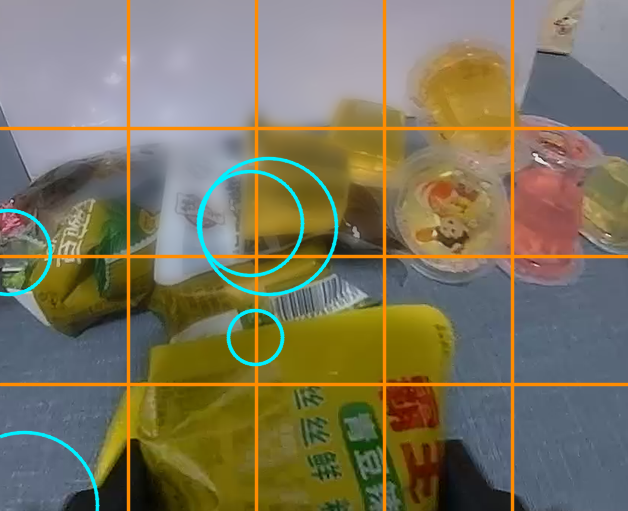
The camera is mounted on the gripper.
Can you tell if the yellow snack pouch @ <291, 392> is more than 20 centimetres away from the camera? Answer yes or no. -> No
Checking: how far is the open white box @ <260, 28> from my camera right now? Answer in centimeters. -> 18.9
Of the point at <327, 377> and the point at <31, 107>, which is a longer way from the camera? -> point at <31, 107>
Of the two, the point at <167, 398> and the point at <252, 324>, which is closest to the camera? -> point at <167, 398>
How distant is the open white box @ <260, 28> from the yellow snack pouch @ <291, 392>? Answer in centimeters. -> 15.9
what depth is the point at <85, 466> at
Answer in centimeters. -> 11.2
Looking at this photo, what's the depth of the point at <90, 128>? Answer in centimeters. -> 19.4
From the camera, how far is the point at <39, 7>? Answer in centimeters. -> 14.6
